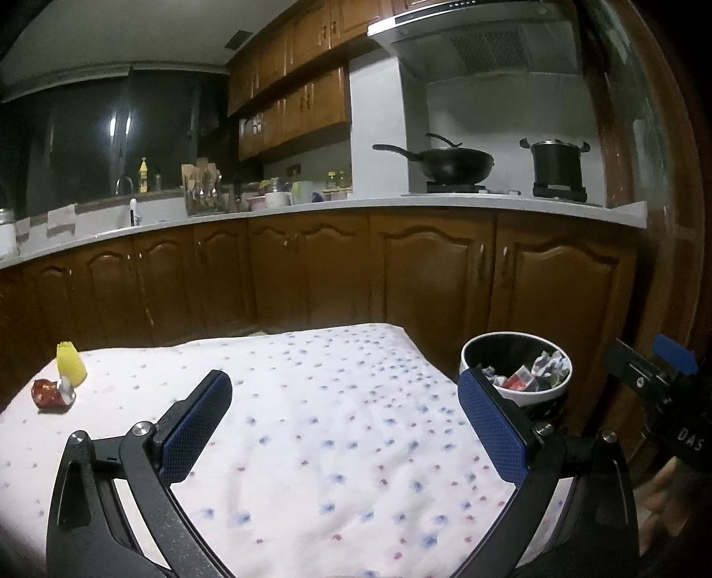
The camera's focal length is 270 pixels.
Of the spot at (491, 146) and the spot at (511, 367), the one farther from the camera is the spot at (491, 146).
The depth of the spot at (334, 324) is 125 cm.
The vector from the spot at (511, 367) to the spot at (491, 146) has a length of 111 cm.
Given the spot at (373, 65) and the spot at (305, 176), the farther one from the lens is the spot at (305, 176).
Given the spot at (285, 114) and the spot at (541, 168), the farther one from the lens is the spot at (285, 114).
